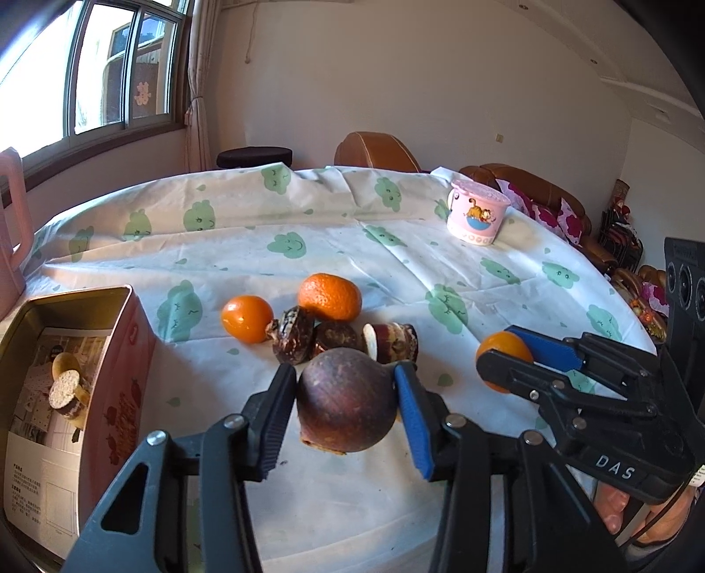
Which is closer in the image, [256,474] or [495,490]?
[256,474]

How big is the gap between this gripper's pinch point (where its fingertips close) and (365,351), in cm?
4.8

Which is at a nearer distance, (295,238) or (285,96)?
(295,238)

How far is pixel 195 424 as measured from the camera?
0.422 ft

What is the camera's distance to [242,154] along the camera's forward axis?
1.733 meters

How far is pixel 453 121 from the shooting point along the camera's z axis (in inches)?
78.81

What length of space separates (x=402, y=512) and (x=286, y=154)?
209.5cm

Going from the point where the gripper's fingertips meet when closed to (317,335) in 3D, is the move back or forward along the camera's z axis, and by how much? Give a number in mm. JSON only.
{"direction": "forward", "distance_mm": 38}

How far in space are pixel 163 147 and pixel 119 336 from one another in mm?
2054

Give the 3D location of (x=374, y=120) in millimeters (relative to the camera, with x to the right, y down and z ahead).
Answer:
(267, -1625, 2008)

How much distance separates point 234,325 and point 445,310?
178 millimetres

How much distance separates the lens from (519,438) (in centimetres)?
6.4

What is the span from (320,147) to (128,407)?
98.66 inches

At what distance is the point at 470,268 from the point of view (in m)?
0.321

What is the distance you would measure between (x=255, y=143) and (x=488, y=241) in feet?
7.806

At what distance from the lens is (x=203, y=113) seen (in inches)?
62.23

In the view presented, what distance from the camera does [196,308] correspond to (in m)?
0.201

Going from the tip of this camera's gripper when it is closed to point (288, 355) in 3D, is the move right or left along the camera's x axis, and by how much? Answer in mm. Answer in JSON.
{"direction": "left", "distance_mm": 34}

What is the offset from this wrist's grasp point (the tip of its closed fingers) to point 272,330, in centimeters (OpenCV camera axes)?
(-4.6, -1.7, 3.7)

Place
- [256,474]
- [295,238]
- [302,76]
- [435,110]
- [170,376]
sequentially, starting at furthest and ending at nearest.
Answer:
[435,110] > [302,76] > [295,238] > [170,376] > [256,474]

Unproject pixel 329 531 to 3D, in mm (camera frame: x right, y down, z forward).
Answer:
(-7, 112, 96)

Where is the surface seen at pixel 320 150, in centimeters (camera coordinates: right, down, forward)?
(-21.6, -136.6, 216.7)

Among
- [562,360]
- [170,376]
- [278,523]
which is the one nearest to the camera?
[278,523]

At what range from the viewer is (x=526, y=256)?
0.359m

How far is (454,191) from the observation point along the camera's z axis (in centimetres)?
38.3

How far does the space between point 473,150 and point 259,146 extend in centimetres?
207.5
